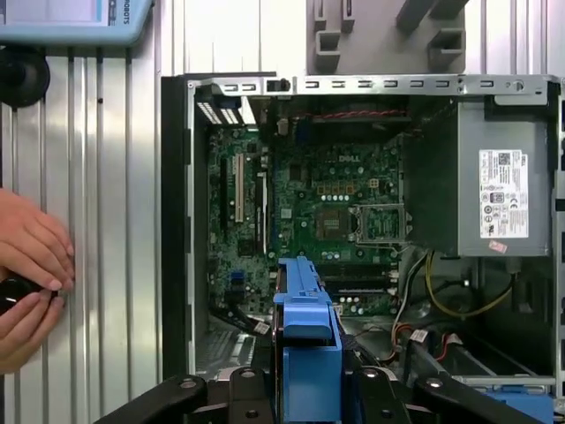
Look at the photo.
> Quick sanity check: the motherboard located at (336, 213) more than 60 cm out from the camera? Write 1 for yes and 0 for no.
0
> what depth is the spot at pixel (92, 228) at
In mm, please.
477 mm.
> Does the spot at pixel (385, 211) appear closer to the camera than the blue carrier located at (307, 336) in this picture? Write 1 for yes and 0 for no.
0
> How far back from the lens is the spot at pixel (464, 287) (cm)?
45.3 cm.
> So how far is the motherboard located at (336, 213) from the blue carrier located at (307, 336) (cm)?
32.8 cm.
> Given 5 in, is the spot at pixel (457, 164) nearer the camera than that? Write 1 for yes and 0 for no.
0
